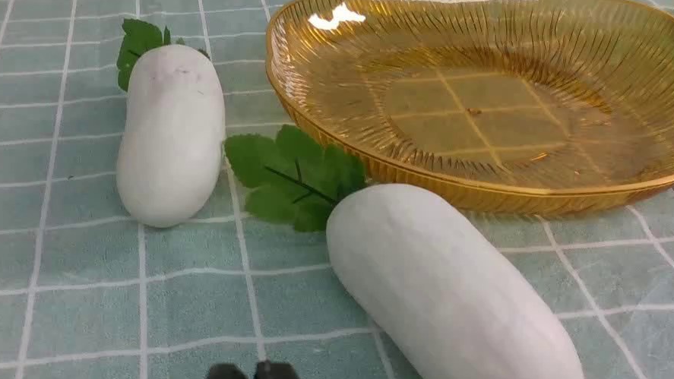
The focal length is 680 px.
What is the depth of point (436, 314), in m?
0.23
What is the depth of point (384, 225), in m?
0.26
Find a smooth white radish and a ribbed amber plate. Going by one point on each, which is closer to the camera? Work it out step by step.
Smooth white radish: at (451, 301), depth ~ 23.1 cm
Ribbed amber plate: at (516, 92), depth ~ 41.9 cm
Depths: 23.1 < 41.9
Closer: smooth white radish
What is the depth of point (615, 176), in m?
0.35
